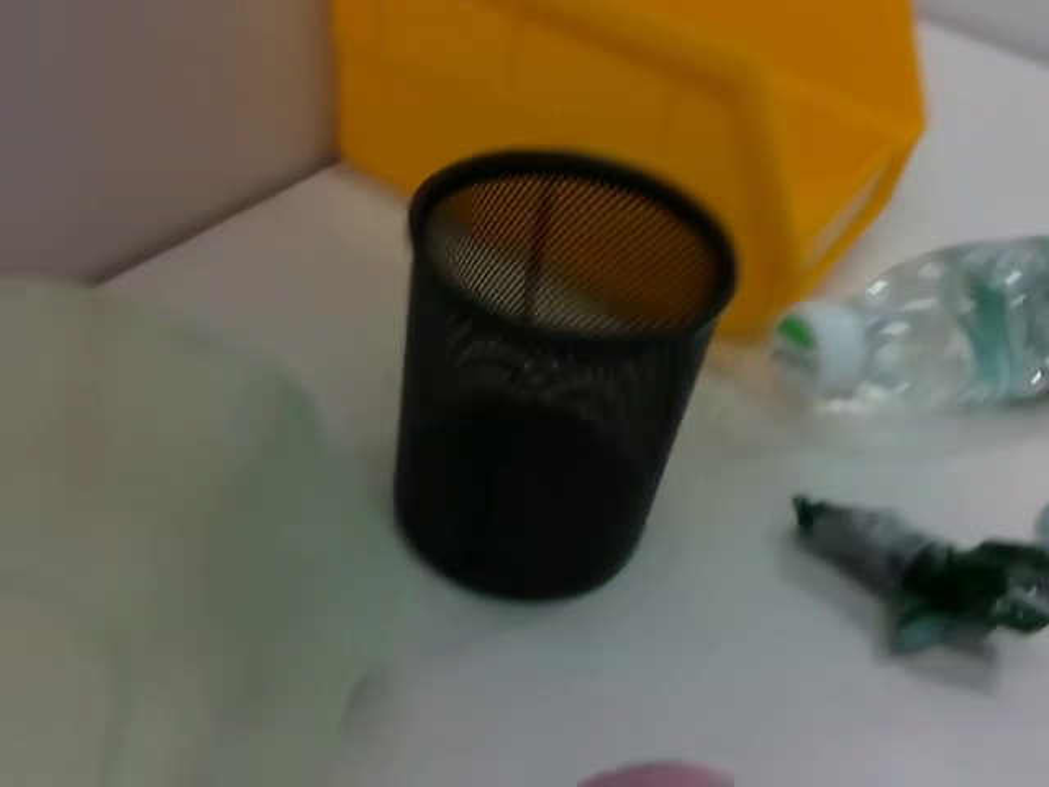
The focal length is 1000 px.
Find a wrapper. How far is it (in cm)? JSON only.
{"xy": [928, 568], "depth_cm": 29.0}
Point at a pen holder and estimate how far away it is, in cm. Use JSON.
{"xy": [541, 409], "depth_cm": 23.4}
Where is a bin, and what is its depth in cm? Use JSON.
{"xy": [656, 99], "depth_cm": 33.6}
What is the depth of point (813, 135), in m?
0.437
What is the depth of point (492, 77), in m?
0.370
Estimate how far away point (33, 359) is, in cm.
27.4
